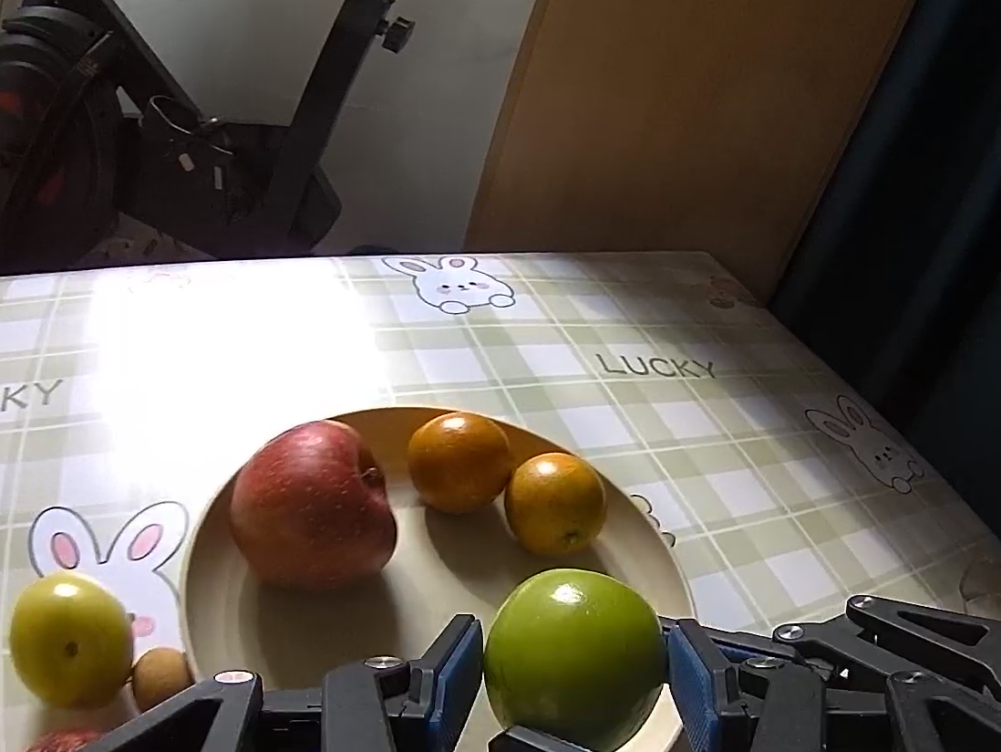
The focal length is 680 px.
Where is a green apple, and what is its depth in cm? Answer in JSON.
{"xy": [575, 659], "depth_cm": 14.2}
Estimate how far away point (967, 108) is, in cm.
45.8
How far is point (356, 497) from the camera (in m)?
0.225
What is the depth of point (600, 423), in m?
0.388
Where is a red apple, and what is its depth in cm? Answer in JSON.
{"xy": [311, 506], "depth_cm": 21.6}
